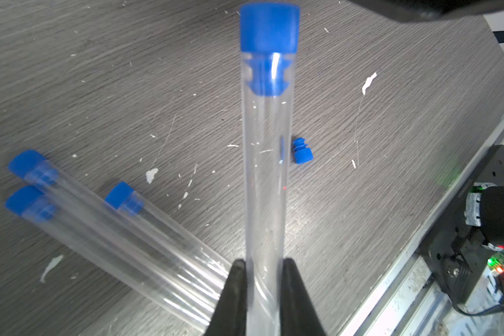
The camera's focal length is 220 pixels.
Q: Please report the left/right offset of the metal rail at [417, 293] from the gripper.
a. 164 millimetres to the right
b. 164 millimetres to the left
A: a
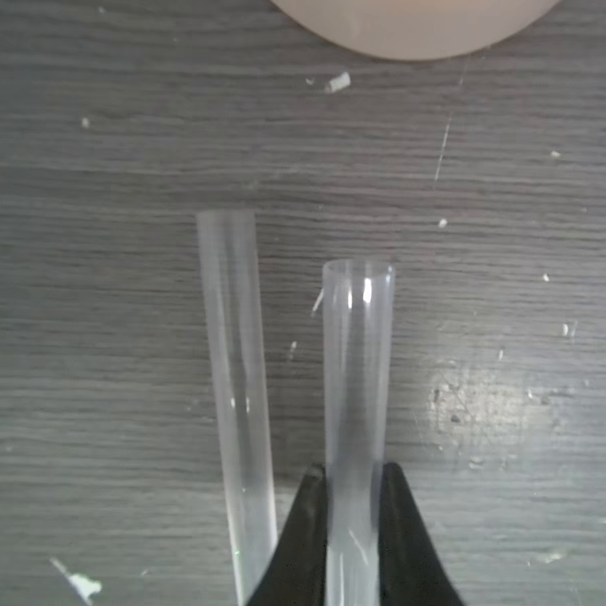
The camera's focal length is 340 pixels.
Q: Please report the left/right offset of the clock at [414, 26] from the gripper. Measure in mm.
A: 19 millimetres to the right.
